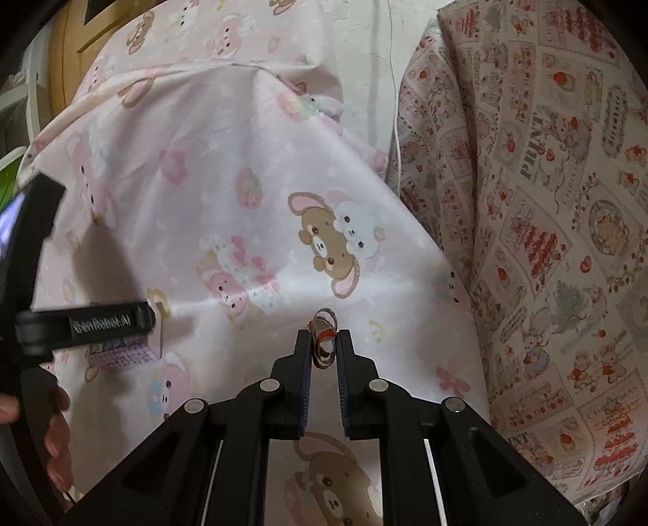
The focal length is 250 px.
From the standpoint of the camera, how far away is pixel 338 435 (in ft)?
0.423

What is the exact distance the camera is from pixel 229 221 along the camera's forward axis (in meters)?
0.176

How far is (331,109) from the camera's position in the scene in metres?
0.260

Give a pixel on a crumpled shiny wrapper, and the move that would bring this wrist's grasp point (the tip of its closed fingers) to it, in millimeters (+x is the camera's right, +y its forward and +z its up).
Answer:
(324, 336), offset (-1, -13, 6)

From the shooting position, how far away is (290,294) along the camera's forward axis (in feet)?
0.703

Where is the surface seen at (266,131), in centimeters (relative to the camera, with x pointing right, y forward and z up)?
(-4.4, 16.4, 10.8)

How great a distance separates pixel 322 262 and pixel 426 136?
0.728ft

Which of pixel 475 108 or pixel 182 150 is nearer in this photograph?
pixel 182 150

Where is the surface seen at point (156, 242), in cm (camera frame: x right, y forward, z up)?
(-13.3, 16.5, 2.4)

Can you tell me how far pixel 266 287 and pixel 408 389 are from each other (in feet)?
0.469

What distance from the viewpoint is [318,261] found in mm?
216

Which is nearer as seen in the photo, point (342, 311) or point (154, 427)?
point (154, 427)

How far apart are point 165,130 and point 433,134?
27.8cm

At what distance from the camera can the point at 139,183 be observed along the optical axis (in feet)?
0.430

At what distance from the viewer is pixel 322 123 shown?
0.169 metres

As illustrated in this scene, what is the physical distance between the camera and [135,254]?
0.166 m

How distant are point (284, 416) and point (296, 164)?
0.571ft
